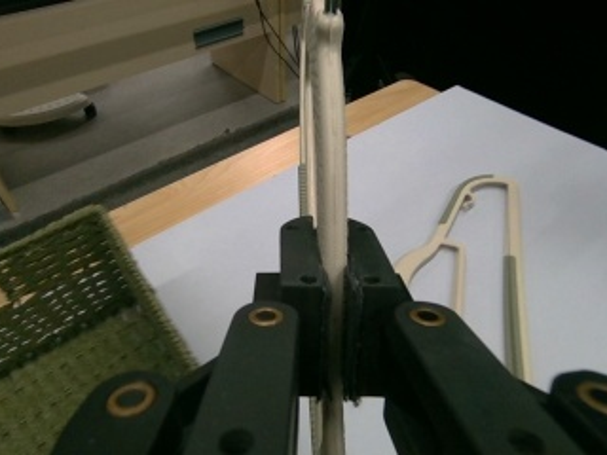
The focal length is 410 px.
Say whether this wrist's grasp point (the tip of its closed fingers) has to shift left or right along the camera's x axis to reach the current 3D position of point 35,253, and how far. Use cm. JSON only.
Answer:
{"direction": "left", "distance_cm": 20.8}

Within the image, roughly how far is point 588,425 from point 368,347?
0.119 feet

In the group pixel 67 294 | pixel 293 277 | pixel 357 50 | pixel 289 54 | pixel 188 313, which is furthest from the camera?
pixel 289 54

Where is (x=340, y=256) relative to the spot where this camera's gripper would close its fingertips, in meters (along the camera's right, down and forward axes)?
(0.004, 0.000, -0.024)

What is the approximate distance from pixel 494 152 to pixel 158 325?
49.8 cm

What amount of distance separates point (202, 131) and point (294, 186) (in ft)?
4.153

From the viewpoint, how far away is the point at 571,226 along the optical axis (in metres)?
0.479

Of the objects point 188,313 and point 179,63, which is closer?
point 188,313

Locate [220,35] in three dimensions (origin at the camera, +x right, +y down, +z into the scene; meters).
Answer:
(-0.307, -0.713, 1.497)

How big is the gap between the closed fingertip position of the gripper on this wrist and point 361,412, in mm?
259

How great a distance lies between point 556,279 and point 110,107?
1872 millimetres

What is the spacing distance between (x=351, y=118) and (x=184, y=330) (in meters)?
0.443

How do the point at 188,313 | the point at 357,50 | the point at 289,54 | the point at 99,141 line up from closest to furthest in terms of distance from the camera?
the point at 188,313 < the point at 357,50 < the point at 99,141 < the point at 289,54

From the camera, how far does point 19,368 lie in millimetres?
336

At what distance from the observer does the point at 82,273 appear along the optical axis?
0.339 m

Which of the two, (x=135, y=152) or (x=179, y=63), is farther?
(x=179, y=63)

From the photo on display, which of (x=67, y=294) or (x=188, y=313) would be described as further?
(x=188, y=313)

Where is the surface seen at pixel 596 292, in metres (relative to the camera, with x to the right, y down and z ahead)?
(0.285, 0.064, 0.415)

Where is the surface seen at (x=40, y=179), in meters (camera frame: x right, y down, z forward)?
(-0.959, -0.177, 1.434)

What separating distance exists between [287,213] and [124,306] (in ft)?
0.675

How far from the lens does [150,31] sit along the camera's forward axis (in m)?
1.326

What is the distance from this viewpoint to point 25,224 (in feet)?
4.187

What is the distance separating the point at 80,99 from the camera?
65.24 inches

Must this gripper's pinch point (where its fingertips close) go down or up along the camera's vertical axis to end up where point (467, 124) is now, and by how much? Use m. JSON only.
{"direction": "up", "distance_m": 0.162}

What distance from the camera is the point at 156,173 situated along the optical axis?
1.470 meters

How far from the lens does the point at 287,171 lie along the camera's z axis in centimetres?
54.1

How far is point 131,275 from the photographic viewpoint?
29.3 centimetres
